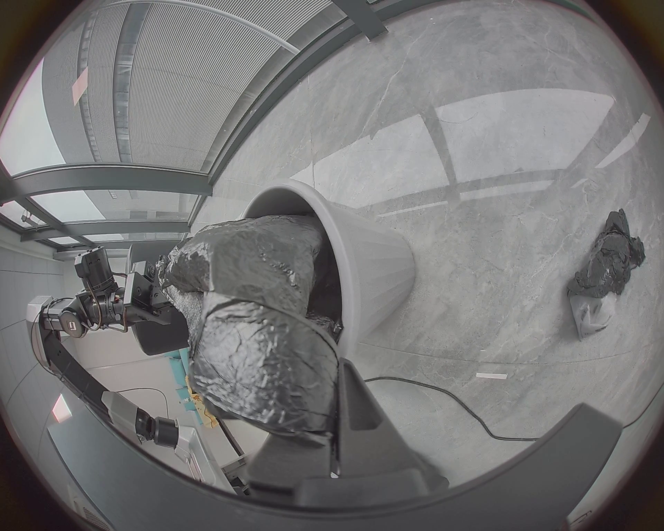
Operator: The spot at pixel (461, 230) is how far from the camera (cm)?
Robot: 25.4 cm.
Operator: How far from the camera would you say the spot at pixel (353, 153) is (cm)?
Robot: 38.0 cm.
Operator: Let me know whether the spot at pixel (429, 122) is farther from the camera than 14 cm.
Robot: Yes.
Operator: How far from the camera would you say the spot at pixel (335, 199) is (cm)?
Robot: 42.4 cm.
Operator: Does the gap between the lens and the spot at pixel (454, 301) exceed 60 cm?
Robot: No.
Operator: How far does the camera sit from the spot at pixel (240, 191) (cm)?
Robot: 82.0 cm.
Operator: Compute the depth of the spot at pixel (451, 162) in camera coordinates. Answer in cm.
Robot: 24.9 cm.
